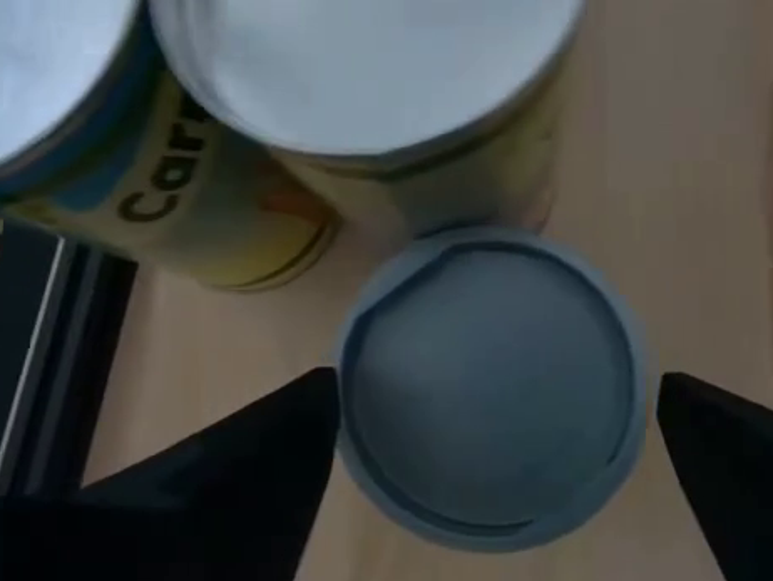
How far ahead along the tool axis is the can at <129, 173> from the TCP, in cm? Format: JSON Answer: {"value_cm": 0.8}
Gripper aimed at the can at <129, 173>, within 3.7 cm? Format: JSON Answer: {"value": false}
